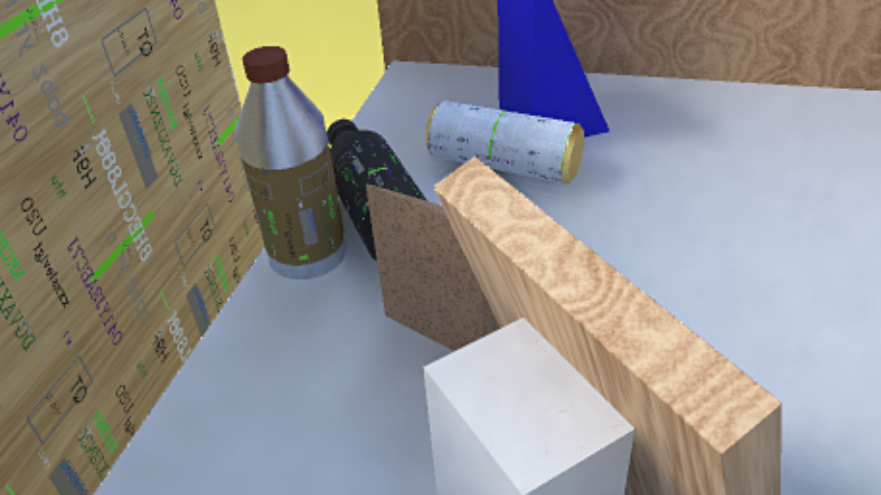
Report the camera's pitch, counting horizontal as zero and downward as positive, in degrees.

41°

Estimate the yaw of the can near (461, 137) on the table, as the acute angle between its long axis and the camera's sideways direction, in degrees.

25°

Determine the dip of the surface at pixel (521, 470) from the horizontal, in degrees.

1°

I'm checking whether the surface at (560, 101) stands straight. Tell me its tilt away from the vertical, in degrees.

0°

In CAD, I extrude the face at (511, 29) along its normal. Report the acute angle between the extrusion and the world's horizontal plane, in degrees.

0°

